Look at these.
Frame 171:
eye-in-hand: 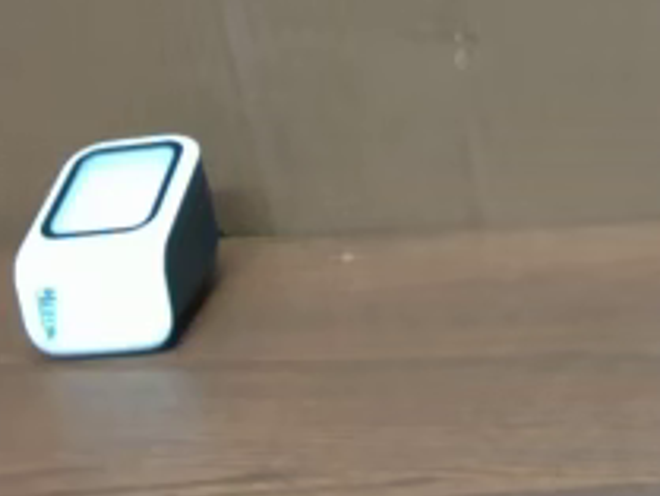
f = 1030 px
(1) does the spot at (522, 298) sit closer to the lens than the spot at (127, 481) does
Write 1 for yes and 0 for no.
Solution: 0
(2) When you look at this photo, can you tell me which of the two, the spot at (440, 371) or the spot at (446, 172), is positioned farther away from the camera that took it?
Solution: The spot at (446, 172).
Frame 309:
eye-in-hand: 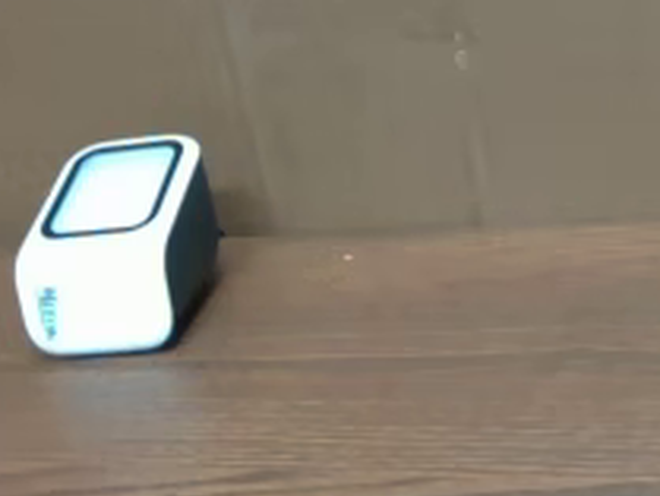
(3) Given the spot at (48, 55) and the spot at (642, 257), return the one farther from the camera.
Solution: The spot at (48, 55).
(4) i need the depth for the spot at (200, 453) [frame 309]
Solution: 48.4 cm.
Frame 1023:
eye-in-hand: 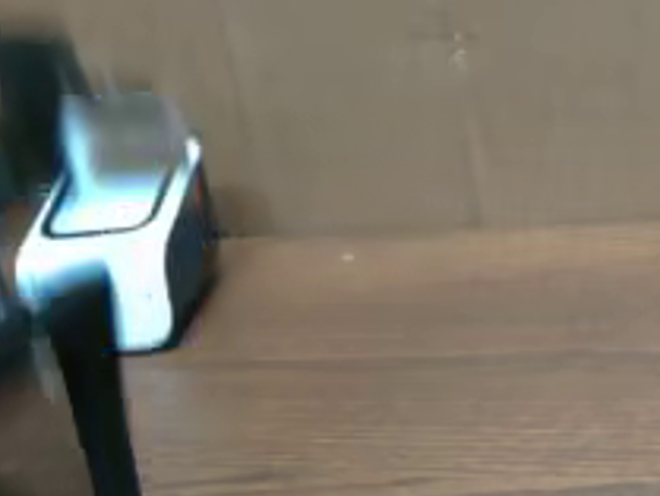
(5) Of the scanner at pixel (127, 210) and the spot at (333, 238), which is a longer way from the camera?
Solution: The spot at (333, 238).
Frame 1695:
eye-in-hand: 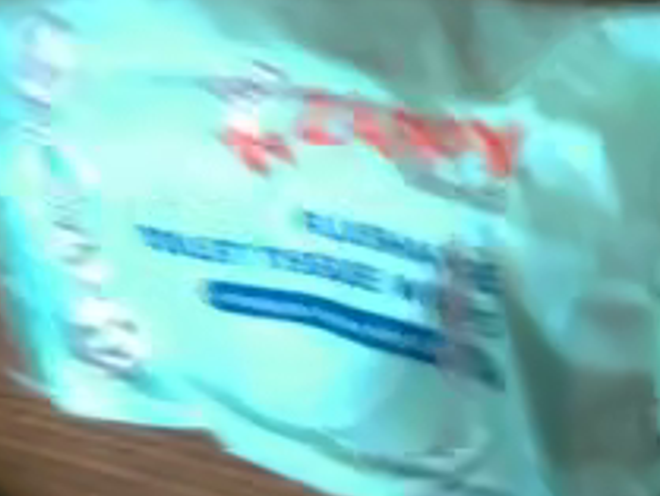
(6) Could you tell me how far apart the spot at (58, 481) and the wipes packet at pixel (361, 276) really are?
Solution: 12.7 cm.
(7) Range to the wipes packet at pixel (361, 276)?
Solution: 13.5 cm.
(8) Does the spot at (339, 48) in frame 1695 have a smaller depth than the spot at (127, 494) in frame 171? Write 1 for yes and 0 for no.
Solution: 1
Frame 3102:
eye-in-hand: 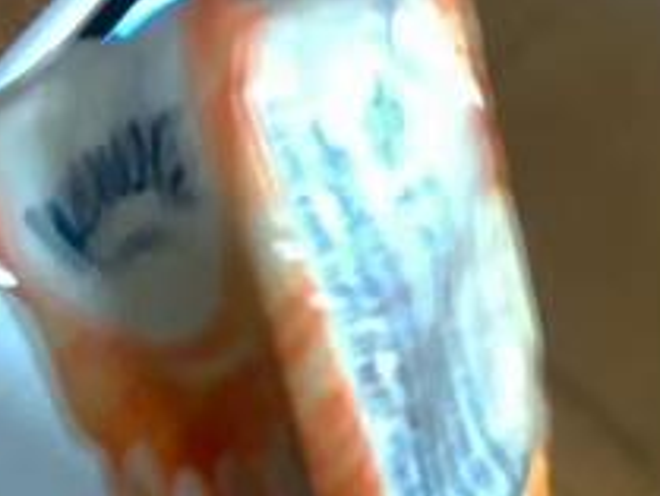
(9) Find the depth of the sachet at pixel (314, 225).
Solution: 7.5 cm.
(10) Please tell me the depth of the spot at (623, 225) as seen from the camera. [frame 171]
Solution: 61.9 cm.
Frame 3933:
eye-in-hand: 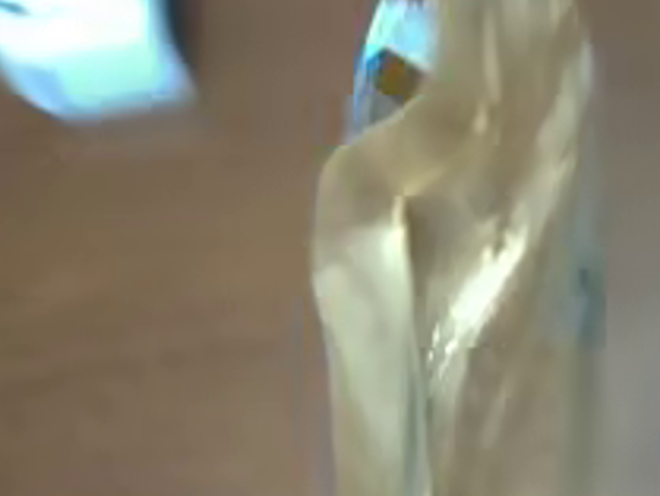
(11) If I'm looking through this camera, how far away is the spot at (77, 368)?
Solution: 52.9 cm.
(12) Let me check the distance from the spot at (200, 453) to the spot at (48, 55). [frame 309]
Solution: 36.4 cm.
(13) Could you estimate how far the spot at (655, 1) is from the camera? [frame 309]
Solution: 56.5 cm.
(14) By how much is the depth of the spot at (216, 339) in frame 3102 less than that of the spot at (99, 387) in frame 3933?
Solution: 43.7 cm.
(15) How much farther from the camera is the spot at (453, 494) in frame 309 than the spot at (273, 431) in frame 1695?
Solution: 26.3 cm.
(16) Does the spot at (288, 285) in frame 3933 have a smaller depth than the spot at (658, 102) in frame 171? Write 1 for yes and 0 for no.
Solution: 1
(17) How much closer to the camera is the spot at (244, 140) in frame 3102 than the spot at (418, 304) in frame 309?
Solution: 50.6 cm.
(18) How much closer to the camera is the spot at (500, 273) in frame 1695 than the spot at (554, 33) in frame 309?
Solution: 47.1 cm.
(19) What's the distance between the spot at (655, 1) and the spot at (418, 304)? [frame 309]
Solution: 21.8 cm.
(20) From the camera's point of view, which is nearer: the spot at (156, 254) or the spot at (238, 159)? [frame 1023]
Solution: The spot at (156, 254).
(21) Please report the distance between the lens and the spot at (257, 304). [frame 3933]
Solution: 50.8 cm.
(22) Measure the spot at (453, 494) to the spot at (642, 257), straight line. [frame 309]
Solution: 22.8 cm.
